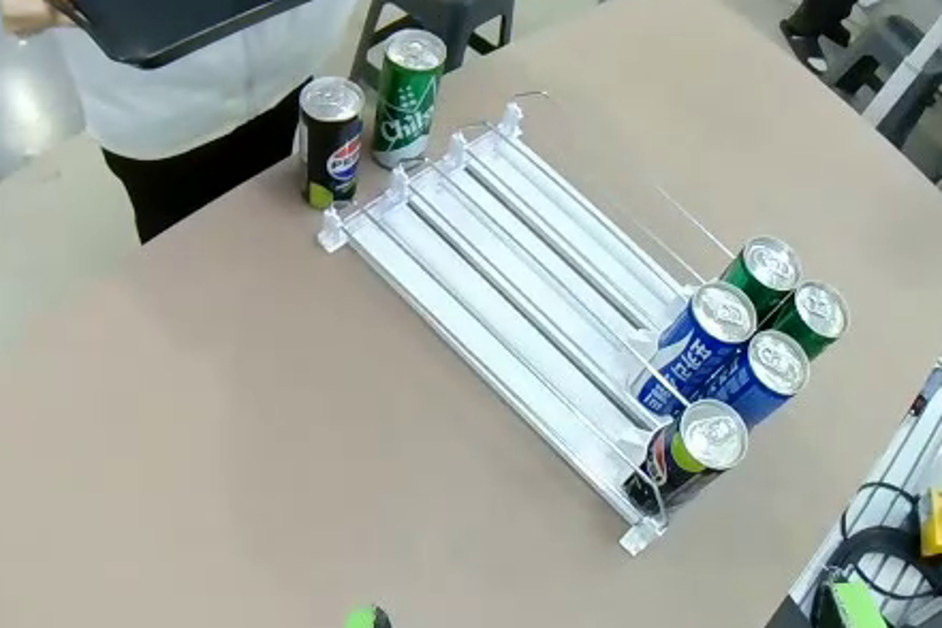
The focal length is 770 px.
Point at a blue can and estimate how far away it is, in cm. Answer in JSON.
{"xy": [770, 370], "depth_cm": 54.3}
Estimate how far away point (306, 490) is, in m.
0.56
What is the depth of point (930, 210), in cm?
91.5
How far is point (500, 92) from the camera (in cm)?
77.1
